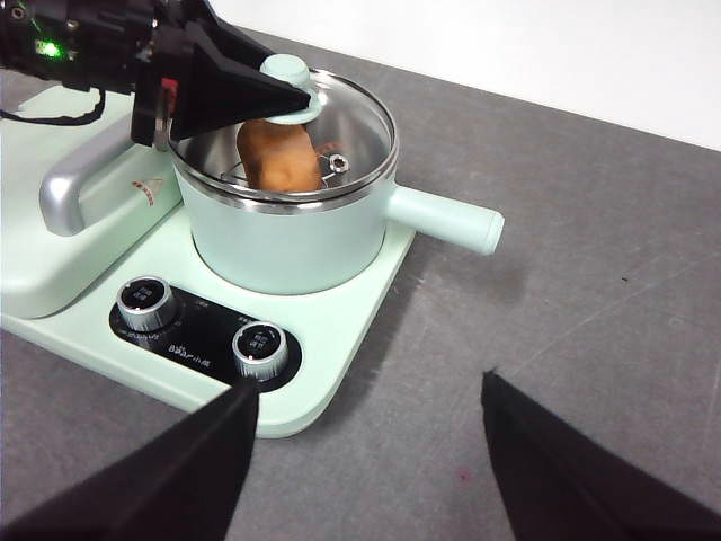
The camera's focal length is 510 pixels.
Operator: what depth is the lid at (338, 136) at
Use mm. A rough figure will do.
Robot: Depth: 394 mm.
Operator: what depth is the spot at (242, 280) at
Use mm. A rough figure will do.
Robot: Depth: 370 mm.
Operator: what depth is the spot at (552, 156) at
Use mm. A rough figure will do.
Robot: Depth: 631 mm.
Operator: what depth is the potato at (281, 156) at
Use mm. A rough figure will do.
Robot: Depth: 349 mm.
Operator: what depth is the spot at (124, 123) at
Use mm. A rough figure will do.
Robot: Depth: 381 mm.
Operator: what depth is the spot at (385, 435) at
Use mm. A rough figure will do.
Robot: Depth: 367 mm.
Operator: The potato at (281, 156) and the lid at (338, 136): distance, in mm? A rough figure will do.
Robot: About 63 mm apart.
